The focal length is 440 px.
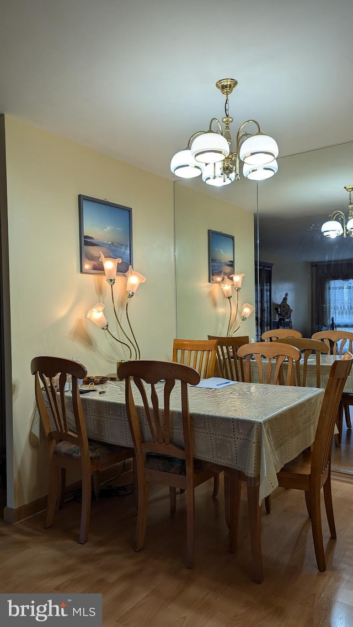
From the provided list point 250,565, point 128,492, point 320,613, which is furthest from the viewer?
point 128,492

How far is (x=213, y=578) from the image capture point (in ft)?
6.75

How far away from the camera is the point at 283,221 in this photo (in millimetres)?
3709

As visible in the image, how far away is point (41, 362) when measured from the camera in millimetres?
2459

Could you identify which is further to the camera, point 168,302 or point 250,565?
point 168,302

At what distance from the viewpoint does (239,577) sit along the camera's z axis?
2.06 metres

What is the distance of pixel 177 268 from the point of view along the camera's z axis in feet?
14.2

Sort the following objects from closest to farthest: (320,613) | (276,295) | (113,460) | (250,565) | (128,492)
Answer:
(320,613) → (250,565) → (113,460) → (128,492) → (276,295)

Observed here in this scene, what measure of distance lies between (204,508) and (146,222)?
7.81 ft

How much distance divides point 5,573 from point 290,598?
1.33 meters

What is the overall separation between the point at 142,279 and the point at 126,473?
1549 millimetres

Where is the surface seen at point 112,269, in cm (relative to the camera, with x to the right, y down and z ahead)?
(-48, -33, 333)

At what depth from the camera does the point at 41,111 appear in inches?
107

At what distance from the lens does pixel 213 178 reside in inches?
101

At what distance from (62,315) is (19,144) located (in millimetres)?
1152

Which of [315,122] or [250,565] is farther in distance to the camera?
[315,122]

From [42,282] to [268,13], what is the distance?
1.99 metres

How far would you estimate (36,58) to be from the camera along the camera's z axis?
2.16m

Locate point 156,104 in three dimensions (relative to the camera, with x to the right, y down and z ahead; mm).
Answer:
(-118, -1257, 2662)

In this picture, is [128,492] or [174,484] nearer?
[174,484]

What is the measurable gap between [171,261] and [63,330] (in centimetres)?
150

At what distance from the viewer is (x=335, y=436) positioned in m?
3.83

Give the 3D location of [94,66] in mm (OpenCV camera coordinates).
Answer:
(-414, -1247, 2240)
